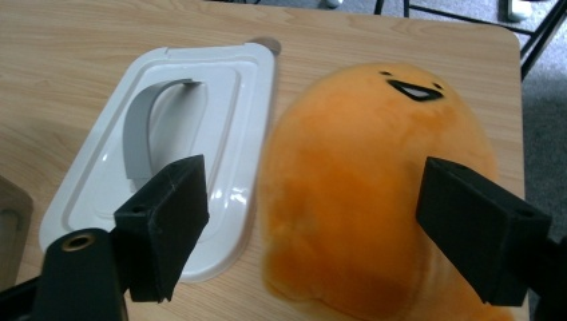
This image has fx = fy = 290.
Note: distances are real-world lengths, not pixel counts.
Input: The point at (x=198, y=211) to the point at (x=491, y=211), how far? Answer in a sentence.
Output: The real-world distance between the point at (x=198, y=211) and the point at (x=491, y=211) is approximately 7.9cm.
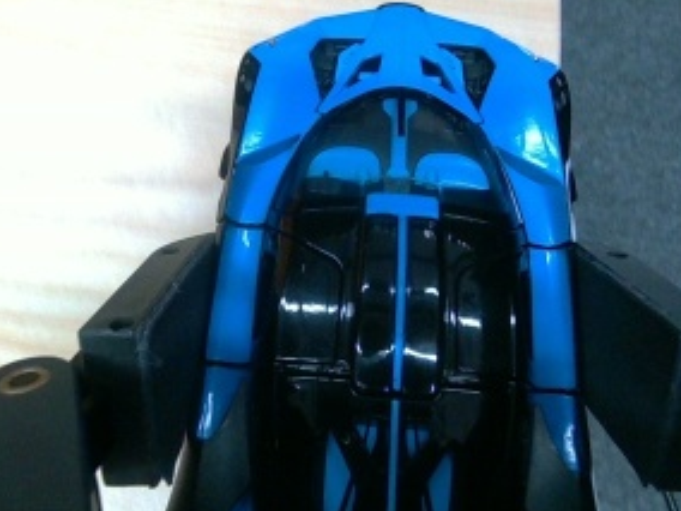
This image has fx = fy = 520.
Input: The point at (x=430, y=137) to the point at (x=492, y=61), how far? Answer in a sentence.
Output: The real-world distance between the point at (x=430, y=137) and the point at (x=492, y=61) is approximately 1.9cm.
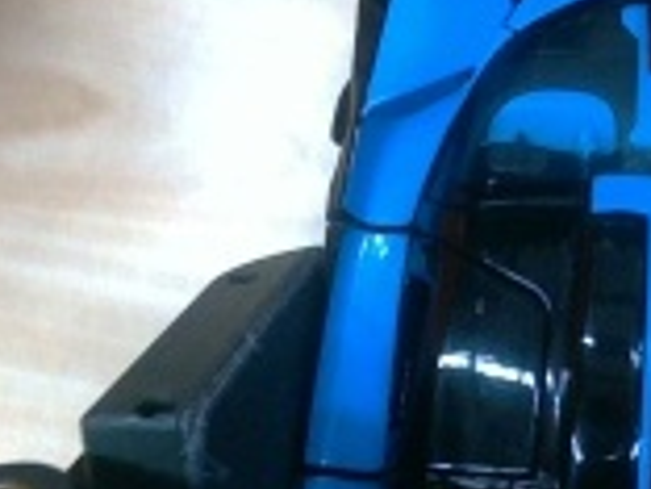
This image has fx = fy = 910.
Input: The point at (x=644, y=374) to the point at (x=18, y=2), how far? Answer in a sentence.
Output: The real-world distance between the point at (x=644, y=374) and the point at (x=18, y=2) is approximately 12.3cm.
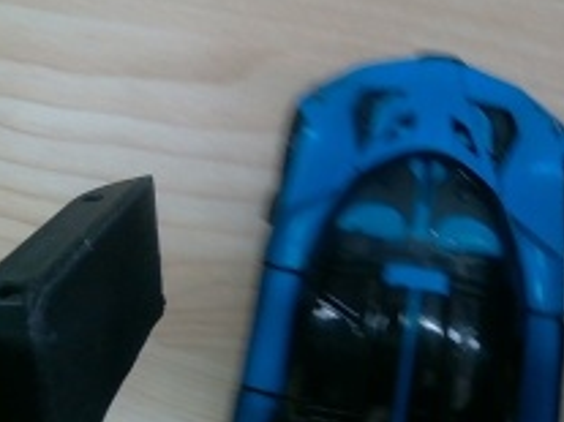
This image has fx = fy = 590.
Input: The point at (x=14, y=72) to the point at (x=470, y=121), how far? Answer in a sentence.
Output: The real-world distance between the point at (x=14, y=72) and the point at (x=470, y=121) is approximately 13.0cm.
